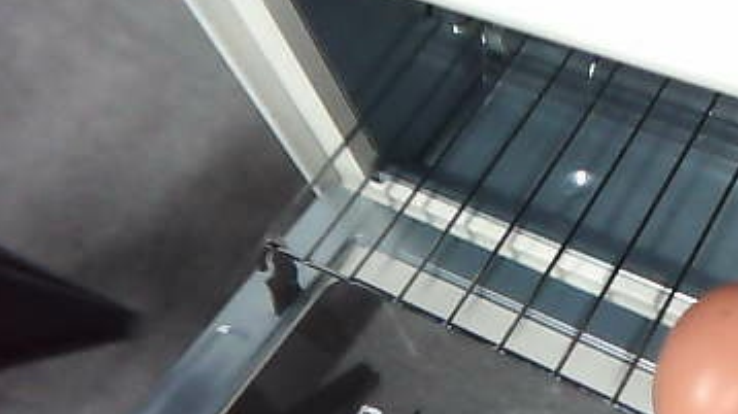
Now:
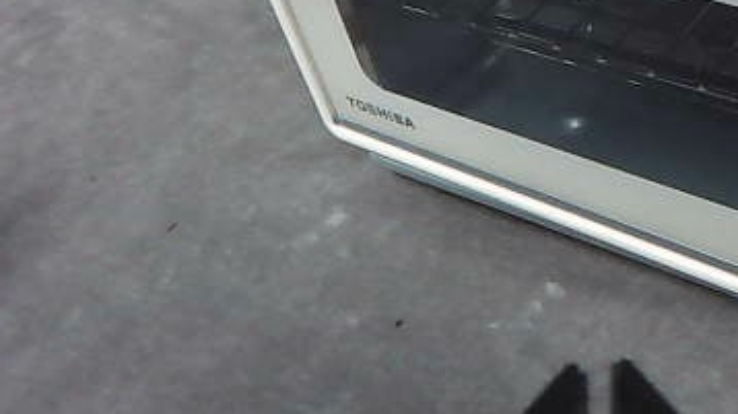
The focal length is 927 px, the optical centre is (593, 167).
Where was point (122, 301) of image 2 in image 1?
[133, 395]
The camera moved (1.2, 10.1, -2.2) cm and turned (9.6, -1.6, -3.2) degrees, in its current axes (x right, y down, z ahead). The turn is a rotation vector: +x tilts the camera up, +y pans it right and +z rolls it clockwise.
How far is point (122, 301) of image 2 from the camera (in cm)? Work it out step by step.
Same point in image 1: (133, 395)
Lens distortion: small
With the camera's turn undone = (133, 395) rotated by (-9.6, 1.6, 3.2) degrees = (124, 537)
Parallax in y = 537 - 301 = 236 px
Pixels from centre = 537 - 167 = 370 px
Depth = (focal length * move down - pixels from centre * move ahead) / parallax = (927 * 10.1 - 370 * (-2.2)) / 236 = (9362.7 - (-814)) / 236 = 10176.7 / 236 = 43.1 cm
